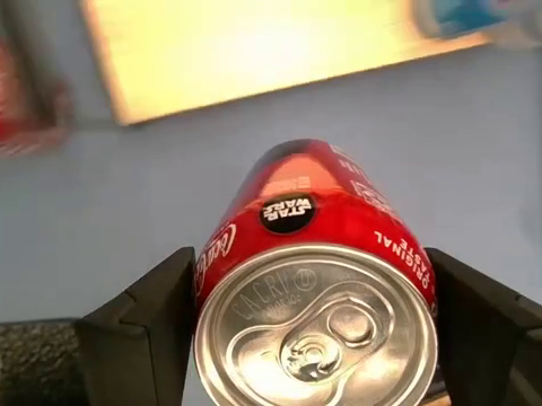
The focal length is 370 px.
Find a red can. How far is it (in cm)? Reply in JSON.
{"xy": [314, 276], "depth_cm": 7.7}
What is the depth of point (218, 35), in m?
0.235
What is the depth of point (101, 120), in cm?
26.8
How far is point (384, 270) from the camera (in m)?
0.075
